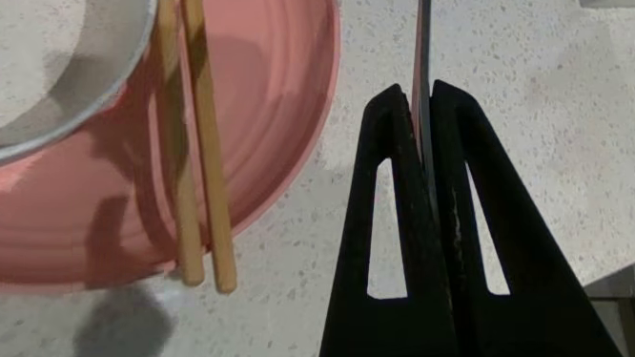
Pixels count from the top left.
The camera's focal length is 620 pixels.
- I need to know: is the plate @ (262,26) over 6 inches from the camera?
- yes
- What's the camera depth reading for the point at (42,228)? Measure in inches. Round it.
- about 8 inches
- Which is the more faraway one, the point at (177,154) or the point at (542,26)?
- the point at (542,26)
